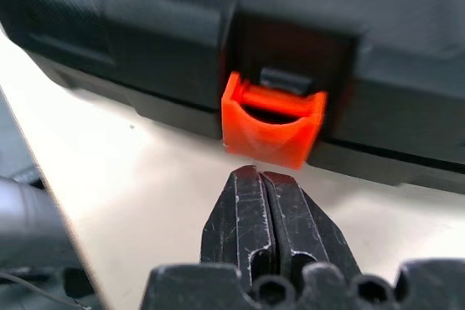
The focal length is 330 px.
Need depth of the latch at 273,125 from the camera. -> Approximately 8.2 centimeters.
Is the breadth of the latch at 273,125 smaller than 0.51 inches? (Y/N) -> N.
